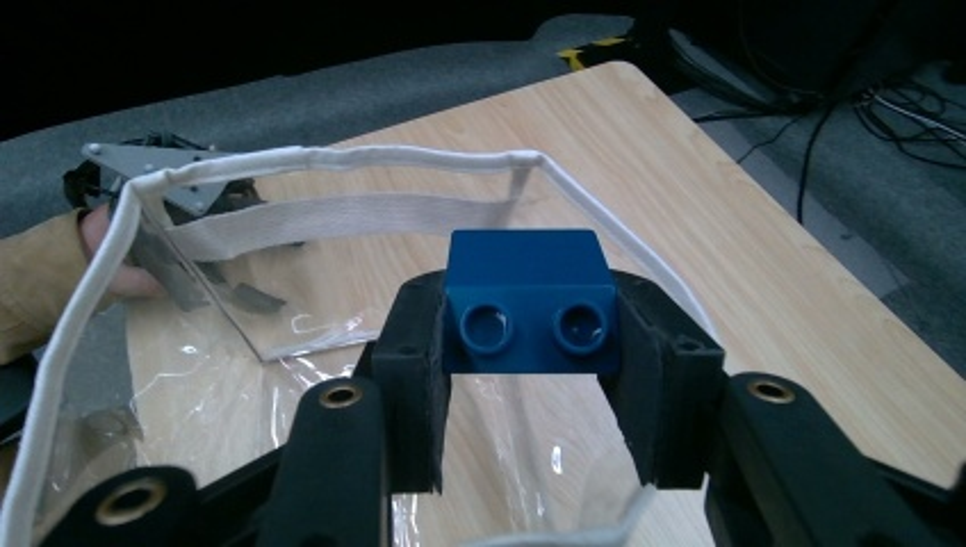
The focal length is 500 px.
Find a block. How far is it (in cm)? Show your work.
Location: (527, 299)
Edges: (443, 303), (618, 303)
Size in pixels = 618 - 443 = 175 px
True size ~ 3.2 cm
Distance from the camera = focal length * true size / size in pixels = 500 * 3.2 / 175 = 9.1 cm
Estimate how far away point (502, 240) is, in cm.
11.6
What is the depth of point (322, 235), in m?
0.287
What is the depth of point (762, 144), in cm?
146.8
